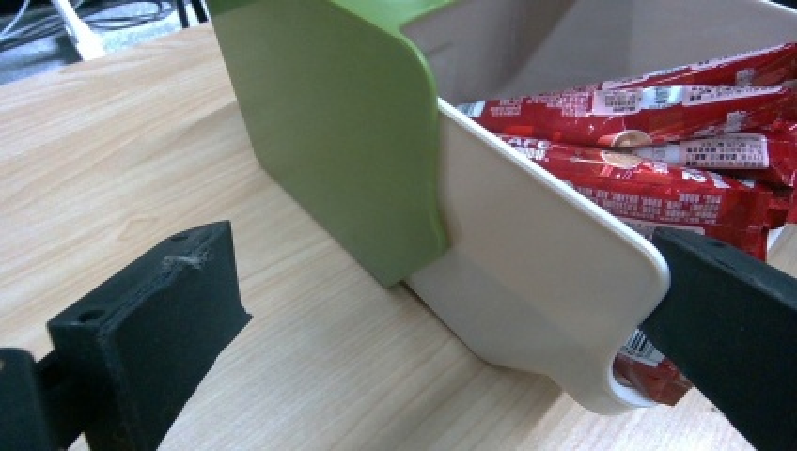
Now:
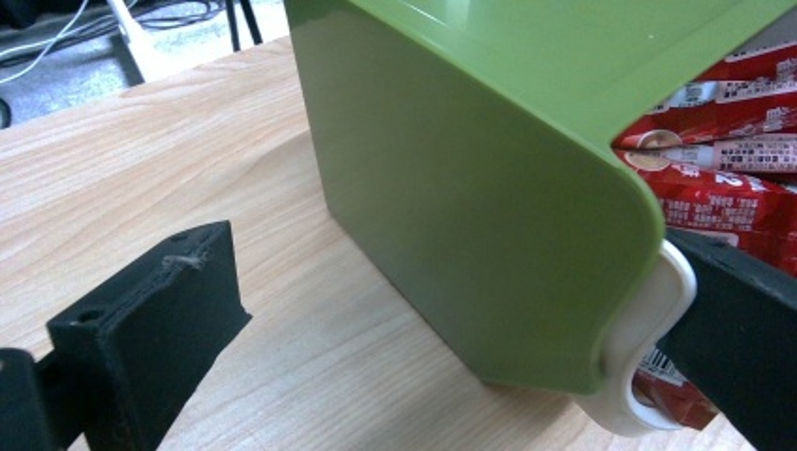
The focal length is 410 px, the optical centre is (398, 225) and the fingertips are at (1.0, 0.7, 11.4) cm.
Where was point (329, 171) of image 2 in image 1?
[258, 132]
